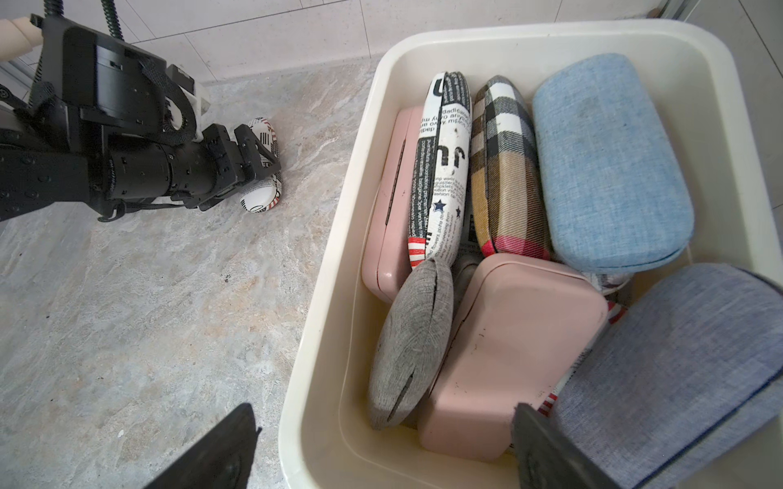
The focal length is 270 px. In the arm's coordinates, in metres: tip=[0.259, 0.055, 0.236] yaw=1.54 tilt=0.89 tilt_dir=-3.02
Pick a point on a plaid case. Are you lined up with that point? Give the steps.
Plaid case: at (509, 214)
Where the gripper would land, going straight down: (407, 403)
Offset right in the picture ≈ 0.073 m
Offset up in the picture ≈ 0.103 m
Picture right, in the arm's axes = (cos(yaw), sin(yaw)) = (cos(1.54), sin(1.54)) = (0.031, 1.000)
Picture up, in the arm's axes = (-sin(yaw), cos(yaw)) = (-1.000, 0.031)
Move = offset right × picture right + offset up × picture up = 0.073 × (0.031, 1.000) + 0.103 × (-1.000, 0.031) = (-0.101, 0.076) m
New position = tip + move = (0.259, 0.055) + (-0.101, 0.076) = (0.158, 0.131) m
Length of the move = √((-0.101)² + 0.076²) = 0.126 m
Lined up (within 0.02 m)? 0.126 ≥ 0.02, so no
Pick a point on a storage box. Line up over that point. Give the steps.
Storage box: at (332, 450)
Where the gripper would land, going straight down: (407, 403)
Offset right in the picture ≈ -0.049 m
Offset up in the picture ≈ -0.027 m
Picture right, in the arm's axes = (cos(yaw), sin(yaw)) = (cos(1.54), sin(1.54)) = (0.031, 1.000)
Picture up, in the arm's axes = (-sin(yaw), cos(yaw)) = (-1.000, 0.031)
Move = offset right × picture right + offset up × picture up = -0.049 × (0.031, 1.000) + (-0.027) × (-1.000, 0.031) = (0.025, -0.050) m
New position = tip + move = (0.259, 0.055) + (0.025, -0.050) = (0.284, 0.005) m
Length of the move = √(0.025² + (-0.050)²) = 0.056 m
Lined up before moving (within 0.02 m)? 0.056 ≥ 0.02, so no
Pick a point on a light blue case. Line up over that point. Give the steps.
Light blue case: at (616, 190)
Where the gripper would land, going straight down: (407, 403)
Offset right in the picture ≈ 0.124 m
Offset up in the picture ≈ 0.102 m
Picture right, in the arm's axes = (cos(yaw), sin(yaw)) = (cos(1.54), sin(1.54)) = (0.031, 1.000)
Picture up, in the arm's axes = (-sin(yaw), cos(yaw)) = (-1.000, 0.031)
Move = offset right × picture right + offset up × picture up = 0.124 × (0.031, 1.000) + 0.102 × (-1.000, 0.031) = (-0.098, 0.127) m
New position = tip + move = (0.259, 0.055) + (-0.098, 0.127) = (0.161, 0.182) m
Length of the move = √((-0.098)² + 0.127²) = 0.160 m
Lined up before moving (within 0.02 m)? 0.160 ≥ 0.02, so no
